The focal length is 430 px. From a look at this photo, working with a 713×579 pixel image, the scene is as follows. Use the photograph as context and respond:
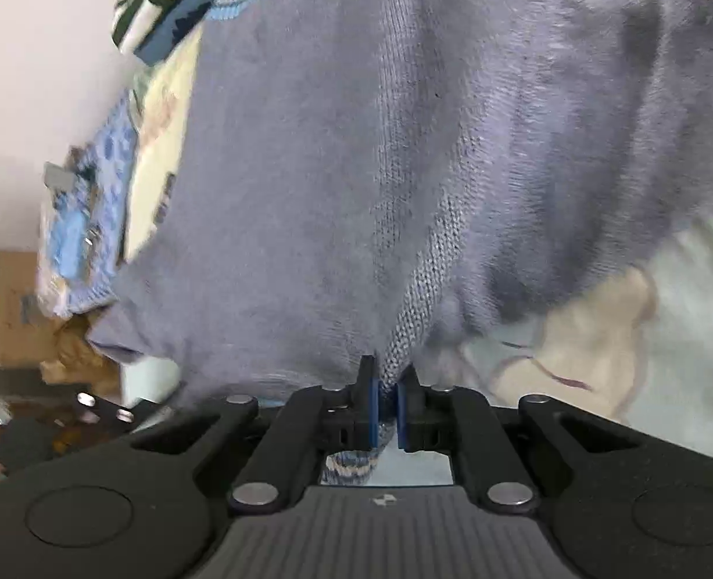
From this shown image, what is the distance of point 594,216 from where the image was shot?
132mm

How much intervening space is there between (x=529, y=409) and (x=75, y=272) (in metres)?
0.911

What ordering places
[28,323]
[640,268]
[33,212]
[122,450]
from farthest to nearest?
[33,212], [28,323], [640,268], [122,450]

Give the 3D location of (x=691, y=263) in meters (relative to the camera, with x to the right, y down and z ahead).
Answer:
(0.108, -0.007, 0.109)

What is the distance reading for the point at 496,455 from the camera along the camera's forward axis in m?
0.067

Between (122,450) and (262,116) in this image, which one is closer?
(122,450)

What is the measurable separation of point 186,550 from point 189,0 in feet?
1.891

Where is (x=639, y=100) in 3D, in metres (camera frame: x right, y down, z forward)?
(0.100, -0.066, 0.118)

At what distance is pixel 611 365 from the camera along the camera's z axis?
0.426 ft

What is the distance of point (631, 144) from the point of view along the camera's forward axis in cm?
12.1

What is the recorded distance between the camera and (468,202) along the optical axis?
14.9cm

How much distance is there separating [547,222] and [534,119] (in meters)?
0.040

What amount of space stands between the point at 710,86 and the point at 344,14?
0.711 ft

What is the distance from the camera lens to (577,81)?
0.136 meters

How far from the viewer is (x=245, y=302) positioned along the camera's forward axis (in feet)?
0.875

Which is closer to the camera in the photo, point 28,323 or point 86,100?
point 86,100

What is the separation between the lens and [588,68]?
0.133 metres

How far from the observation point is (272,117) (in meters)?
0.277

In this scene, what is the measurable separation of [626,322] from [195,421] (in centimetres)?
13.3

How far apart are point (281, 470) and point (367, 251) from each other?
13.3cm

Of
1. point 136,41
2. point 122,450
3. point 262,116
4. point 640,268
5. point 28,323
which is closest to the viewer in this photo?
point 122,450

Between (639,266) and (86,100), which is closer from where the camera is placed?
(639,266)

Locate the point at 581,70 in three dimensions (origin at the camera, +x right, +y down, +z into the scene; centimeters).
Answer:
(8.6, -8.4, 13.4)
